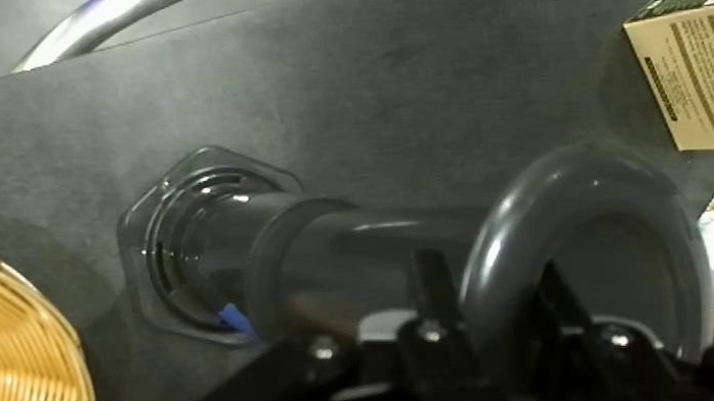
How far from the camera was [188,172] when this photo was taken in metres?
0.365

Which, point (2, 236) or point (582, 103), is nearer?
point (2, 236)

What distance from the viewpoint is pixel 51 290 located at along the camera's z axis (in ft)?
1.133

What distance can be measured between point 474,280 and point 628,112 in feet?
1.319

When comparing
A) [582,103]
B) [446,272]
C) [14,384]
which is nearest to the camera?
[446,272]

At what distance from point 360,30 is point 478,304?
0.289m

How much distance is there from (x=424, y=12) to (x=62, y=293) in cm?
24.9

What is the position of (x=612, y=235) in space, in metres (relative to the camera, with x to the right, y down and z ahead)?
(0.061, 0.008, 0.177)

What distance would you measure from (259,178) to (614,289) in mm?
231

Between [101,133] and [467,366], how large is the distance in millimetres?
282

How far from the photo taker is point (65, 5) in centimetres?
110.2

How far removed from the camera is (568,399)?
0.425ft

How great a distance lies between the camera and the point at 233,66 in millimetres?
383

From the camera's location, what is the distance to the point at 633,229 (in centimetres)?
17.8

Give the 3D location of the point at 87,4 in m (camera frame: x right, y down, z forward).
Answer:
(-0.153, -0.111, 0.427)

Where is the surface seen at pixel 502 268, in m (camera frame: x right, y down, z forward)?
(0.030, 0.014, 0.154)

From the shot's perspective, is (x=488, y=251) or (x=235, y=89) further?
(x=235, y=89)

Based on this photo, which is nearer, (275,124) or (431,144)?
(275,124)

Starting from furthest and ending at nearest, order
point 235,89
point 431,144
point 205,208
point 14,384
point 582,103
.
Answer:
point 582,103
point 431,144
point 235,89
point 205,208
point 14,384

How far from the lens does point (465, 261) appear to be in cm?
16.3

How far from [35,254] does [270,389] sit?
270 millimetres

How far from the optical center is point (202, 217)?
1.139ft

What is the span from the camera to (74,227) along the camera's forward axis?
0.349m
